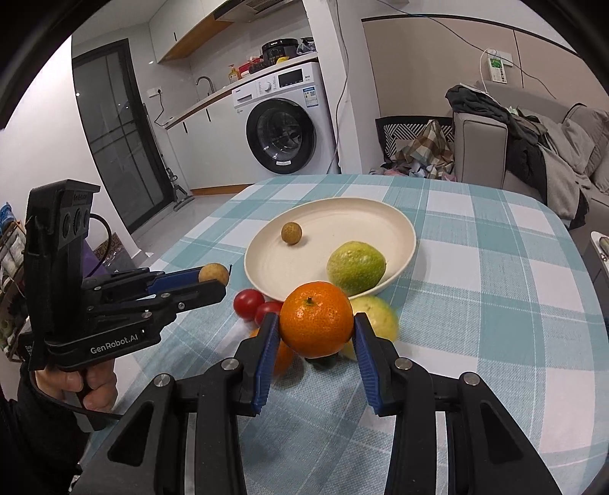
Q1. Tell me if point (387, 211) is beyond 10 centimeters from the camera.
Options: No | Yes
A1. Yes

Q2. how far away is the cream plate at (385, 213) from the green-yellow fruit at (356, 264)
Options: 13.6 centimeters | 22.7 centimeters | 8.1 centimeters
A2. 13.6 centimeters

Q3. Which one is closer up, the cream plate at (385, 213) or the green-yellow fruit at (356, 264)?
Options: the green-yellow fruit | the cream plate
A3. the green-yellow fruit

Q4. What's the range from the camera to the small brown longan at (292, 232)?
Options: 19.0 centimeters | 29.0 centimeters | 12.4 centimeters
A4. 29.0 centimeters

Q5. When you look at this photo, can you tell me which of the two, point (513, 276) or point (396, 100), is positioned farther away from the camera that took it?
Options: point (513, 276) | point (396, 100)
A5. point (396, 100)

